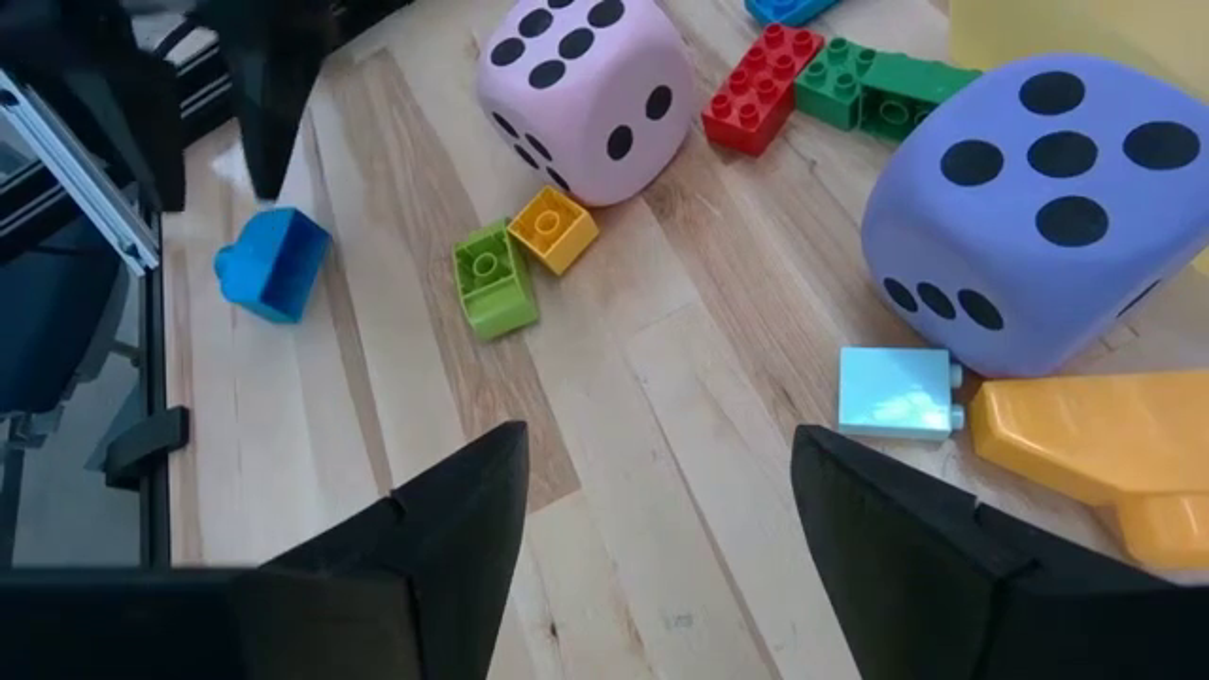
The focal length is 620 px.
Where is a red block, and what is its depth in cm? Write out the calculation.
Location: (749, 110)
Opposite edges: (736, 68), (795, 107)
Apparent size = √((795 - 736)² + (107 - 68)²) = 71 px
Real size ≈ 3.5 cm
Distance = focal length · real size / apparent size = 620 · 3.5 / 71 = 30.6 cm
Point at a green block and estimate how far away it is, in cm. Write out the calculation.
Location: (488, 263)
Opposite edges: (473, 232), (511, 329)
Apparent size = √((511 - 473)² + (329 - 232)²) = 104 px
Real size ≈ 5.5 cm
Distance = focal length · real size / apparent size = 620 · 5.5 / 104 = 32.8 cm
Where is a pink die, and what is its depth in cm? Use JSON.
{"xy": [586, 72], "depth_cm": 26.1}
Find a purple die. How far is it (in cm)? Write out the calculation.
Location: (1039, 210)
Opposite edges: (956, 96), (1132, 305)
Apparent size = √((1132 - 956)² + (305 - 96)²) = 273 px
Real size ≈ 8.2 cm
Distance = focal length · real size / apparent size = 620 · 8.2 / 273 = 18.6 cm
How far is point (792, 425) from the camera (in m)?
0.25
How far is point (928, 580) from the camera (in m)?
0.07
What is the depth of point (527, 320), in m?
0.31
